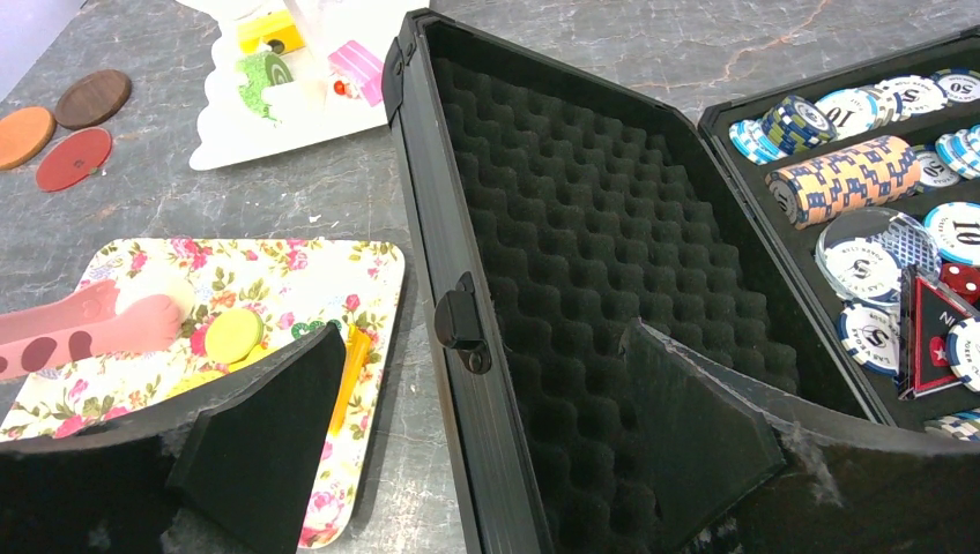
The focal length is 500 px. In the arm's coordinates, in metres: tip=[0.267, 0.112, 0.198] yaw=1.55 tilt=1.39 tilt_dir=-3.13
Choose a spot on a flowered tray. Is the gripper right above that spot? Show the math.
Flowered tray: at (311, 283)
Spot straight below the gripper: (482, 334)
Gap right in the picture ≈ -0.176 m
Gap up in the picture ≈ 0.130 m
Picture right, in the arm's axes = (cos(yaw), sin(yaw)) = (cos(1.55), sin(1.55)) = (0.021, 1.000)
Picture up, in the arm's axes = (-sin(yaw), cos(yaw)) = (-1.000, 0.021)
Move = gap right × picture right + gap up × picture up = -0.176 × (0.021, 1.000) + 0.130 × (-1.000, 0.021) = (-0.134, -0.173) m
Goal = tip + move = (0.267, 0.112) + (-0.134, -0.173) = (0.133, -0.061) m
Length of the move = √((-0.134)² + (-0.173)²) = 0.219 m
Lined up (within 0.02 m)? 0.219 ≥ 0.02, so no
